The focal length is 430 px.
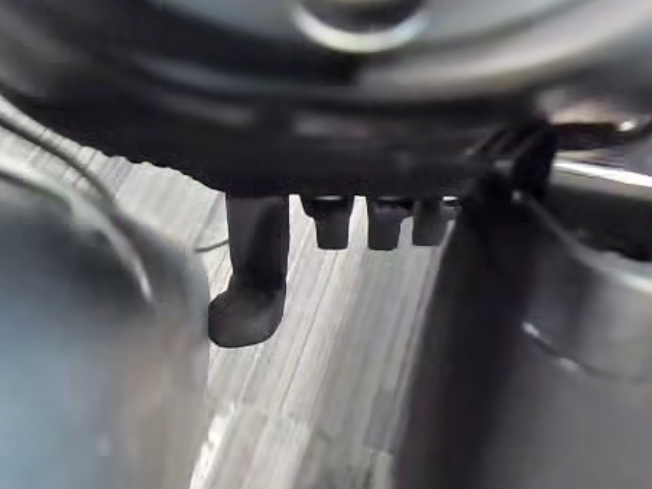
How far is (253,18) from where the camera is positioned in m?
0.047

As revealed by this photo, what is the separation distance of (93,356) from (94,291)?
1.1cm

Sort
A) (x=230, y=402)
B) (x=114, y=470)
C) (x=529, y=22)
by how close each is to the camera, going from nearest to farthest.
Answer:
(x=529, y=22) < (x=114, y=470) < (x=230, y=402)

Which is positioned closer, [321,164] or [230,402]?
[321,164]

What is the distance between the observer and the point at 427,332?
65 millimetres

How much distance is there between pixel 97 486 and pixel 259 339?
2.28 inches

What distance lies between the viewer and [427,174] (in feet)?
0.207

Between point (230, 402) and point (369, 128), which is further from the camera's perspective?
point (230, 402)

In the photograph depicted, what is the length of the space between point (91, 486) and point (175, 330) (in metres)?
0.043

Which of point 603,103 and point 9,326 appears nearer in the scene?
point 603,103

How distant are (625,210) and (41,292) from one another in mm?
85

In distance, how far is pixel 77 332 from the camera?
0.071m

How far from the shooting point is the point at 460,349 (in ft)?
0.180

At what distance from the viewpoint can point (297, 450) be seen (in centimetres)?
57.7

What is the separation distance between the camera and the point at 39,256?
0.075 m

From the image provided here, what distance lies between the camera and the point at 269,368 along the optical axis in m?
0.603

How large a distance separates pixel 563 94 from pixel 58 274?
3.08 inches

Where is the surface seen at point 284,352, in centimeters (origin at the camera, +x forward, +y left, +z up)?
(61.4, 5.9, -15.5)

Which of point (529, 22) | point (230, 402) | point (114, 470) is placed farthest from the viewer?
point (230, 402)

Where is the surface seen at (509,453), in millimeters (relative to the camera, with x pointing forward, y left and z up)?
(47, -21, -24)

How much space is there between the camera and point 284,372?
607mm

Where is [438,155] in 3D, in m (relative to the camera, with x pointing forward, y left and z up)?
(0.058, -0.015, 0.012)
